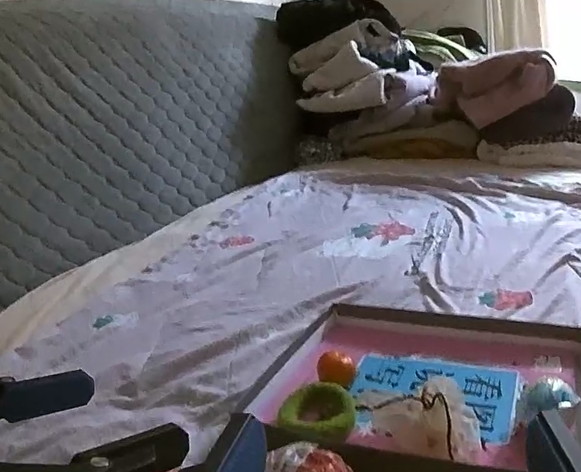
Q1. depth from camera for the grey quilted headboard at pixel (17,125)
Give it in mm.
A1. 794 millimetres, roughly.

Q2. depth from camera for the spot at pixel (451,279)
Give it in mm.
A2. 638 millimetres, roughly.

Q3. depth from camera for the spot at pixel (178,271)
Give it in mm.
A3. 789 millimetres, roughly.

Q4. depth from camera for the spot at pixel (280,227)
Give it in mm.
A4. 911 millimetres, roughly.

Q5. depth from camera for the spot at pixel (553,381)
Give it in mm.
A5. 313 millimetres, roughly.

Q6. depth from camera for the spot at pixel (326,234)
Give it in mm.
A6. 847 millimetres, roughly.

